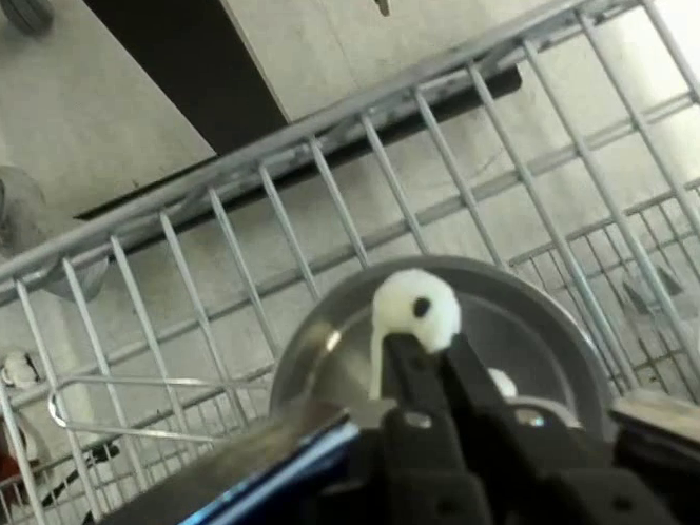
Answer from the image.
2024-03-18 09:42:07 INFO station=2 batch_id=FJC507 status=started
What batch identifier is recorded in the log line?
The recorded batch identifier is FJC507.
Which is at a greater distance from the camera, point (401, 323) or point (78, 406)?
Point (78, 406).
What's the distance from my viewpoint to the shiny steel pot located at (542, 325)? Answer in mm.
Around 228 millimetres.
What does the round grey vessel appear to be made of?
Metal
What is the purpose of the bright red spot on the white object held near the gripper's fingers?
The spot on the white object is black, not bright red.
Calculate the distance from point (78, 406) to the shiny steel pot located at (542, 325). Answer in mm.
Around 936 millimetres.
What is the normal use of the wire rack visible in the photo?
Holding or storing items
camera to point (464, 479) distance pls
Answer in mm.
Around 102 millimetres.
